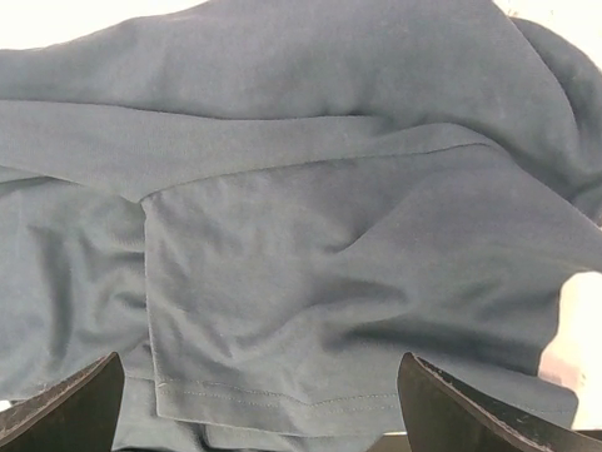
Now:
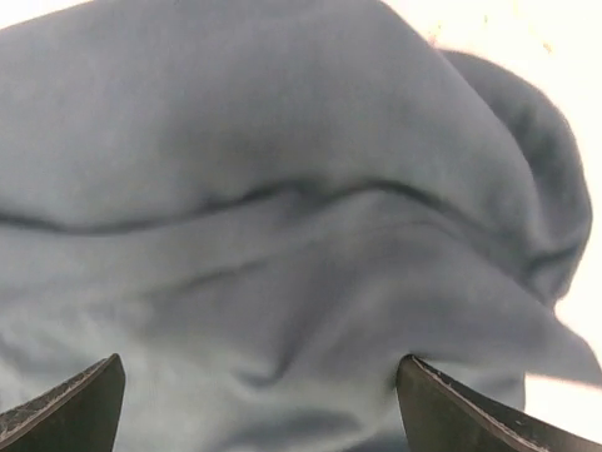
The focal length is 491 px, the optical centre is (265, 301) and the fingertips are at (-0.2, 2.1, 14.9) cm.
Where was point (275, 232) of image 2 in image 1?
[369, 138]
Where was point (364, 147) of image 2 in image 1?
[443, 80]
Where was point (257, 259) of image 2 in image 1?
[352, 157]
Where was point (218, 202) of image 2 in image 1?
[332, 112]
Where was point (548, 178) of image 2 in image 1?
[590, 121]
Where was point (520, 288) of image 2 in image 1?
[554, 193]
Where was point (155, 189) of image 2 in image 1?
[292, 95]
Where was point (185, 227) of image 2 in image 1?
[307, 121]
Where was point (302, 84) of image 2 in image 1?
[404, 21]
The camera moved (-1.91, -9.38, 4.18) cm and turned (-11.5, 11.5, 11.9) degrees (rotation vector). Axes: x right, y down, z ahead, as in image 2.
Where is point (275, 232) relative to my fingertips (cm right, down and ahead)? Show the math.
Match in image 1: (369, 138)
Lens distortion: small
Without the rotation = (369, 138) rotated by (11.5, -11.5, -11.9) degrees = (225, 14)
Disparity in y = 14 - 232 = -218 px
Pixels from centre = 14 - 301 = -287 px
Depth = (focal length * move down - pixels from centre * move ahead) / disparity = (491 * (-9.38) - (-287) * 4.18) / (-218) = (-4605.58 - (-1199.66)) / (-218) = -3405.92 / (-218) = 15.6 cm
Right of the camera = (x - centre x) * depth / focal length = (275 - 265) * 15.6 / 491 = 0.3 cm
Down from the camera = (y - centre y) * depth / focal length = (232 - 301) * 15.6 / 491 = -2.2 cm
From the fingertips = (right, down, depth) - fingertips = (0.3, -2.2, 15.6) - (-0.2, 2.1, 14.9) = (0.5, -4.3, 0.7) cm
Is that point where the fingertips would close? no
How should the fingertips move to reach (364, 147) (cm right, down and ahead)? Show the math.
Match in image 1: (443, 80)
Lens distortion: small
Without the rotation = (443, 80) rotated by (11.5, -11.5, -11.9) degrees = (290, -64)
Disparity in y = -64 - 147 = -211 px
Pixels from centre = -64 - 301 = -365 px
Depth = (focal length * move down - pixels from centre * move ahead) / disparity = (491 * (-9.38) - (-365) * 4.18) / (-211) = (-4605.58 - (-1525.7)) / (-211) = -3079.88 / (-211) = 14.6 cm
Right of the camera = (x - centre x) * depth / focal length = (364 - 265) * 14.6 / 491 = 2.9 cm
Down from the camera = (y - centre y) * depth / focal length = (147 - 301) * 14.6 / 491 = -4.6 cm
From the fingertips = (right, down, depth) - fingertips = (2.9, -4.6, 14.6) - (-0.2, 2.1, 14.9) = (3.1, -6.7, -0.3) cm
Is that point where the fingertips would close? no
